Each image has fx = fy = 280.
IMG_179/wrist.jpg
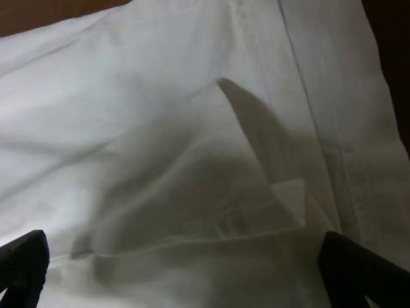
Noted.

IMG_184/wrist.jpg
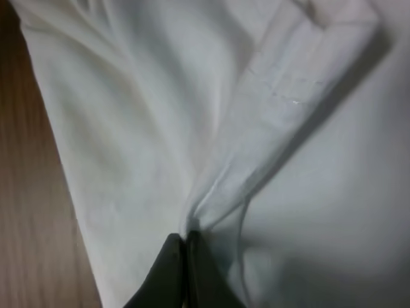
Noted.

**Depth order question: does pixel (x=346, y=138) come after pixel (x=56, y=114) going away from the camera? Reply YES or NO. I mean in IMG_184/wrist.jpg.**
NO

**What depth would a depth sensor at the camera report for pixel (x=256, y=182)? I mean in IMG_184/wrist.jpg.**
about 112 mm

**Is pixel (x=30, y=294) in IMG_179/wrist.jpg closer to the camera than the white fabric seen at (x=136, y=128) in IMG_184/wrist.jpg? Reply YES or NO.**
YES

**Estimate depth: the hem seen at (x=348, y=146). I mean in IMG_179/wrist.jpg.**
about 106 mm

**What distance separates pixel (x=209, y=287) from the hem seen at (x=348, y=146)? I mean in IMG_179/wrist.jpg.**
about 76 mm

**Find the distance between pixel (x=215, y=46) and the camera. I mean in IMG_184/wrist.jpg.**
about 118 mm

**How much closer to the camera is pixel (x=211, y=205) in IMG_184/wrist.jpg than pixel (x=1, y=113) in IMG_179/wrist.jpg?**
51 mm

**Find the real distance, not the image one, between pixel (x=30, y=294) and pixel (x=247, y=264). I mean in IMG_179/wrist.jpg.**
about 75 mm

